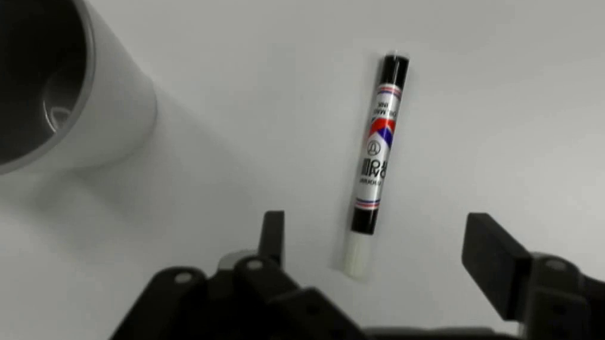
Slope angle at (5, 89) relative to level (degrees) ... 87
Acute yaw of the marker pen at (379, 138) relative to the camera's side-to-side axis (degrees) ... 80
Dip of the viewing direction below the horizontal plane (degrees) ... 84
